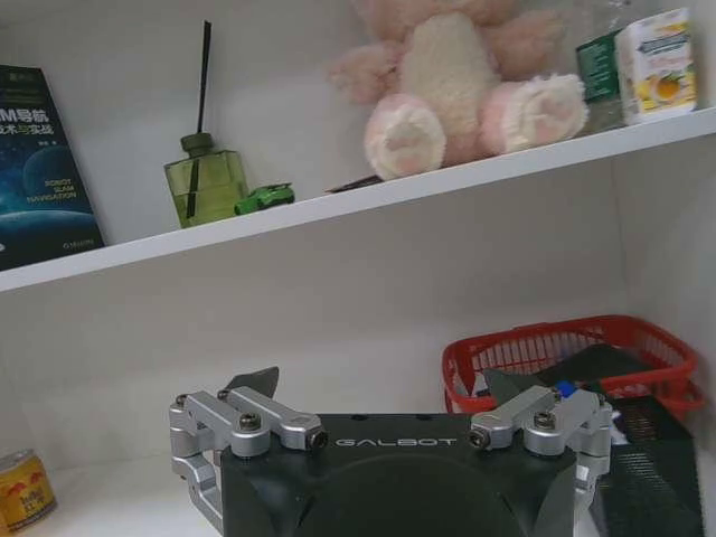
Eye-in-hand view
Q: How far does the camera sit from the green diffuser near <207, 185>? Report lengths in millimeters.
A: 563 mm
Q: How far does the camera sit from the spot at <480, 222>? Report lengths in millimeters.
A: 567 mm
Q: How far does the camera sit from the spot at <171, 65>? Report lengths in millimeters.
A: 568 mm
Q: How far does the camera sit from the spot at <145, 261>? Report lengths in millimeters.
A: 630 mm
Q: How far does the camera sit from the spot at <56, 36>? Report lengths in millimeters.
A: 575 mm
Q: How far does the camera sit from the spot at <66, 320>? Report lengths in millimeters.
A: 670 mm
